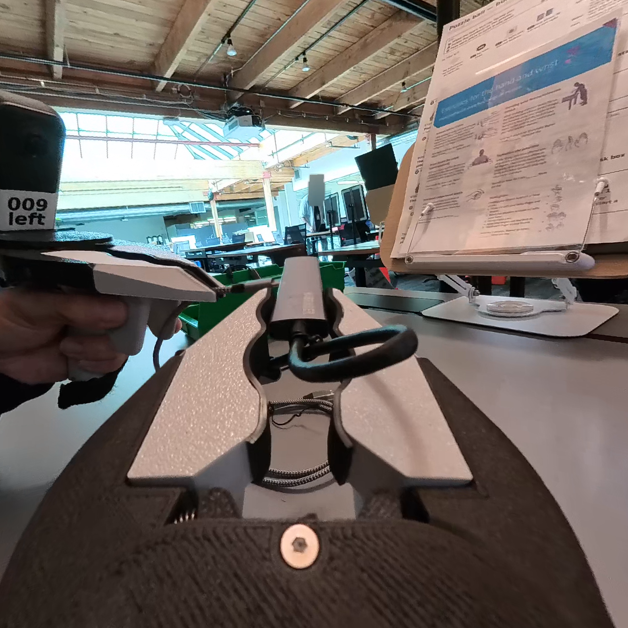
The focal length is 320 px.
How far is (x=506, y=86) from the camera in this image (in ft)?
1.53

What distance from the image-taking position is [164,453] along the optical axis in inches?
2.56

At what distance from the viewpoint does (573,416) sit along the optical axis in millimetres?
262

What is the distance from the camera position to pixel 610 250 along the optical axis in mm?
342

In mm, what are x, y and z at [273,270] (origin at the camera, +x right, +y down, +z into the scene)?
(-96, -98, 753)

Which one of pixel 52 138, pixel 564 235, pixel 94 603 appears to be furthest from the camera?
pixel 564 235

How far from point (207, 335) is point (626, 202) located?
44.3 cm

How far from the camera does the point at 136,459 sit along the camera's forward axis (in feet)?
0.21

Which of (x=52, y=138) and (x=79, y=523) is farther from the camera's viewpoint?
(x=52, y=138)

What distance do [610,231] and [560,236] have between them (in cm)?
4.0

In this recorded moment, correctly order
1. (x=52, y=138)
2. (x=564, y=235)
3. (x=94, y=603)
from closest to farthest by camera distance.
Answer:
(x=94, y=603) → (x=52, y=138) → (x=564, y=235)

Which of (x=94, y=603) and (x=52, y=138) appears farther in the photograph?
(x=52, y=138)

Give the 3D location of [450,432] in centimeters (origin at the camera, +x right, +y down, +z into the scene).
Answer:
(3.0, 2.6, 7.3)

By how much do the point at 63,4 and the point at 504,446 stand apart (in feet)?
15.29

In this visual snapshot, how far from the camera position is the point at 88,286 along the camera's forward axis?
0.17 meters

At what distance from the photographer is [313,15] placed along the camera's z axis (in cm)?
384.2

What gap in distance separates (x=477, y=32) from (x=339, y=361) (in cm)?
69.2

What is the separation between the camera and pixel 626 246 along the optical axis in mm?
335

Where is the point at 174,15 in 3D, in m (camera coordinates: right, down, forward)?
(-1.599, -3.388, 3.703)

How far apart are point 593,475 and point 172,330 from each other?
0.28m

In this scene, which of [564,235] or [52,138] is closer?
[52,138]

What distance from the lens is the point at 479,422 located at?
75mm

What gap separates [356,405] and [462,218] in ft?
1.51
